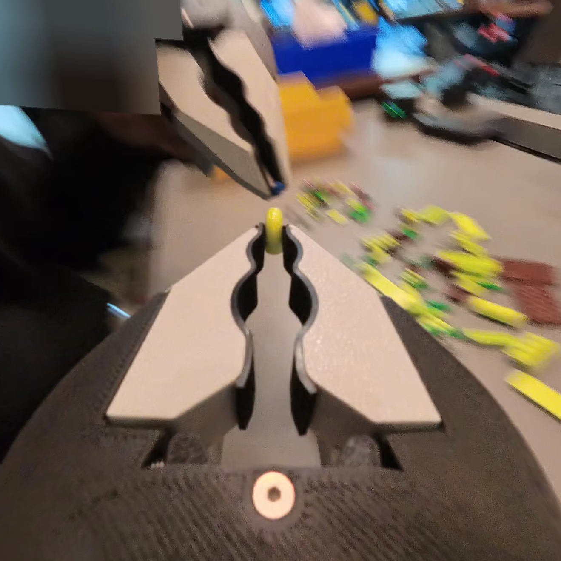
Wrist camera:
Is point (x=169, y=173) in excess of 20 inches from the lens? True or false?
true
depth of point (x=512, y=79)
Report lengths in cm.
I'd say 225.0 centimeters.
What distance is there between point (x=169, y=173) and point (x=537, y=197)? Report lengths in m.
Close to 0.608 meters.
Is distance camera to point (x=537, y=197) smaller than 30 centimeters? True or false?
false
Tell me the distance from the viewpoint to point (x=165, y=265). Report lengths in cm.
It's 41.6 centimeters away.
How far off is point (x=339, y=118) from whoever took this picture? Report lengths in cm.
Estimated at 62.0 centimeters.
